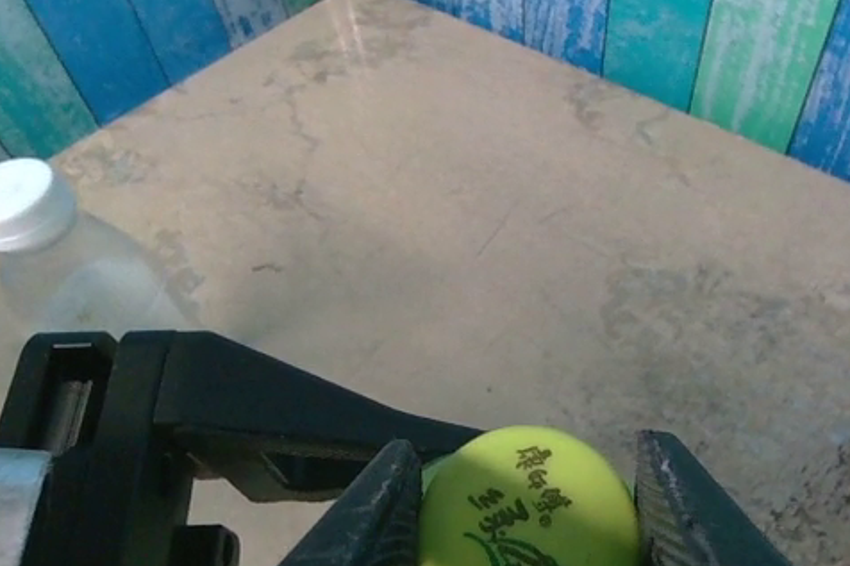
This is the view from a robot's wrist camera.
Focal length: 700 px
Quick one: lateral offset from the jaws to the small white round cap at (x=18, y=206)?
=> left: 21 cm
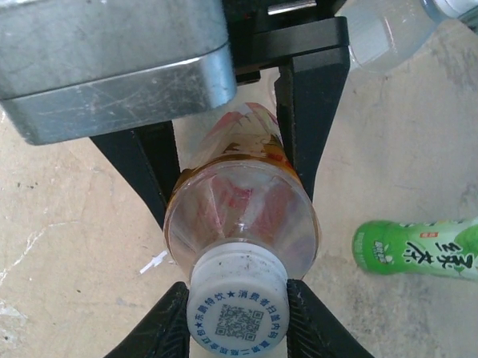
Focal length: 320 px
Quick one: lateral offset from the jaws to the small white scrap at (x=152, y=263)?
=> left: 8 cm
